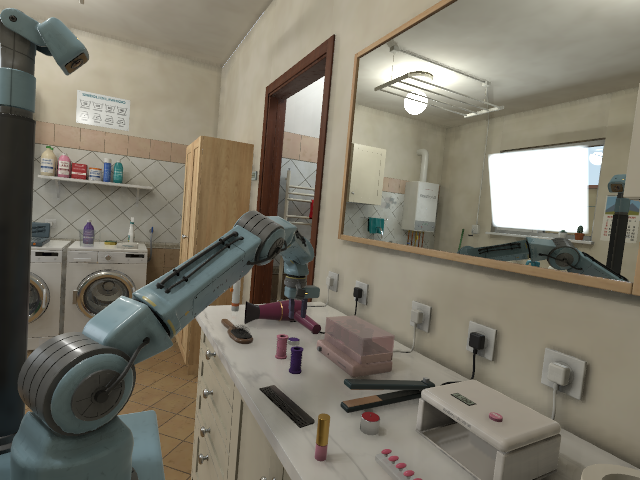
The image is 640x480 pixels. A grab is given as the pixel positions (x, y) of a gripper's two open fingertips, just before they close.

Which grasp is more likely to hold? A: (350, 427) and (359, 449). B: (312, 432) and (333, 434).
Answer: B

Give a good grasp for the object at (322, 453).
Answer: [[310, 432], [334, 435]]

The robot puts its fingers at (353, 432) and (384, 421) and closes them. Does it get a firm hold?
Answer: Yes

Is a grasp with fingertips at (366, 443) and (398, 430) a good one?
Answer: No

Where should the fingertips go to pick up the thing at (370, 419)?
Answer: [[355, 424], [384, 430]]

